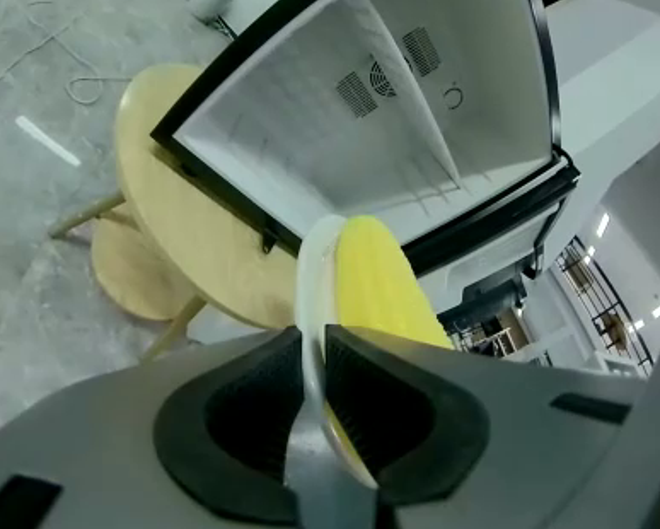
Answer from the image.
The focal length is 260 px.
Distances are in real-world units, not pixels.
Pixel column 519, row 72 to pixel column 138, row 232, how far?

about 90.0 centimetres

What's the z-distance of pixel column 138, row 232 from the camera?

about 61.0 centimetres

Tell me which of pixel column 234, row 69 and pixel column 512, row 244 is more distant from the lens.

pixel column 512, row 244

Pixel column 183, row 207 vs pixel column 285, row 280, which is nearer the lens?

pixel column 183, row 207

